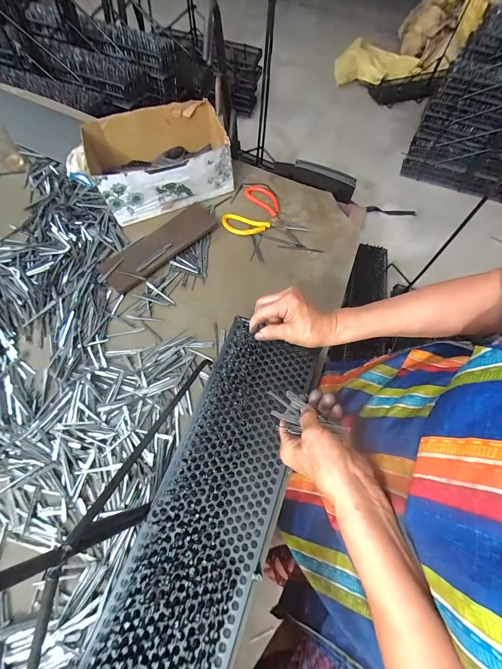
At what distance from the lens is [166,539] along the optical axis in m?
0.333

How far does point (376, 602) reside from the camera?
231mm

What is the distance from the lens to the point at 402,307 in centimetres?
35.2

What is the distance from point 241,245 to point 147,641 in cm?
60.7

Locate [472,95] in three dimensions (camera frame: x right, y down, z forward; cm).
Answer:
(85.8, -92.3, 109.3)

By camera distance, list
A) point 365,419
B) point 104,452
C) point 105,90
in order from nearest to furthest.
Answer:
point 365,419, point 104,452, point 105,90

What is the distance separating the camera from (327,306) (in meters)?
0.531

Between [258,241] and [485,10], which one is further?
[485,10]

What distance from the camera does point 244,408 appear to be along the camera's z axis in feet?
1.310

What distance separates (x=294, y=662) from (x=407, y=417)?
0.346 metres

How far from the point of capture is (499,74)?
0.997 m

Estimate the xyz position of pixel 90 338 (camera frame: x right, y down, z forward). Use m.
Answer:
(-0.288, 0.007, 0.509)

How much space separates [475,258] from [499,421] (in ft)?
4.876

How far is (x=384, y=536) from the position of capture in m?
0.246

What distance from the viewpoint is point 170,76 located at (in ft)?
3.675

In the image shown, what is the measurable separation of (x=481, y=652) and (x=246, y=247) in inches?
23.44

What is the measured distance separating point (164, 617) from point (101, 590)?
0.117 metres

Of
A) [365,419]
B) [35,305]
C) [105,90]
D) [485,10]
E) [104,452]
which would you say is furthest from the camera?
[485,10]

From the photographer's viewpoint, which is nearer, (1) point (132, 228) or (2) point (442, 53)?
(1) point (132, 228)

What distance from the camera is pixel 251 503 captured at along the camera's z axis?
352mm

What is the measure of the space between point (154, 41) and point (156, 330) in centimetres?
121.6

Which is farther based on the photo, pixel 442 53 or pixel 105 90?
pixel 442 53

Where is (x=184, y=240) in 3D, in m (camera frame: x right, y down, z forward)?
(-0.142, -0.203, 0.607)
